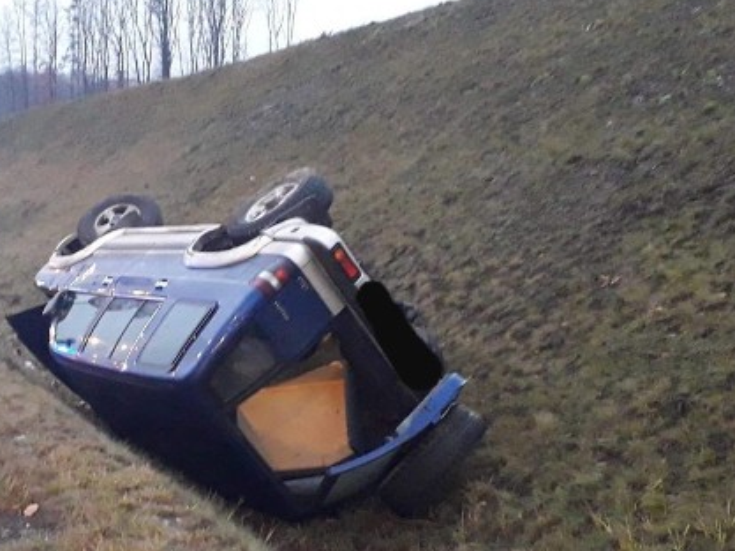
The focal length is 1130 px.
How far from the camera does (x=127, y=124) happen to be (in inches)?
1139

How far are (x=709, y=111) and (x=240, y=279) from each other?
5845 mm

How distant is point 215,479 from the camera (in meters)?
7.10

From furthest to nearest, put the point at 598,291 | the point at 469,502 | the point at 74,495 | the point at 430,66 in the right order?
the point at 430,66, the point at 598,291, the point at 469,502, the point at 74,495

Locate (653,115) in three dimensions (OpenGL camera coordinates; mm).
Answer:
(2738, 1548, -11522)

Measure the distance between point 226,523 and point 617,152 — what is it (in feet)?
20.9

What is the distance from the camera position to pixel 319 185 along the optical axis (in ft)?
30.3

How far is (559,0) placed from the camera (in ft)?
58.2

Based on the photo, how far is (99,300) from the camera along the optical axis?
7.92 m

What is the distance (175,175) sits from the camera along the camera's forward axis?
20.9m

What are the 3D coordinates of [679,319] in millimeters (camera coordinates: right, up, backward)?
(2002, -294, -7651)

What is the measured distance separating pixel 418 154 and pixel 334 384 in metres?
7.74

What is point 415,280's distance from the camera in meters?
10.6

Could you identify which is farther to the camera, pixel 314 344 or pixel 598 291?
pixel 598 291

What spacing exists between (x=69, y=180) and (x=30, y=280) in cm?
1006

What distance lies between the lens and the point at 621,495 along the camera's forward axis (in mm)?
6383

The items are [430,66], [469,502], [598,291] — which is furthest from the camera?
[430,66]

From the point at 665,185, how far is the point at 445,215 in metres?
2.57

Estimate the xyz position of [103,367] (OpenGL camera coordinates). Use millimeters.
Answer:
(-1713, -593, -7155)

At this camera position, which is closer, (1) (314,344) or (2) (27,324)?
(1) (314,344)

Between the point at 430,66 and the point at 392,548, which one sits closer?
the point at 392,548

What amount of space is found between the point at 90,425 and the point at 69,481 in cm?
174

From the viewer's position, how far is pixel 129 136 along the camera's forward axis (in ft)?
89.1
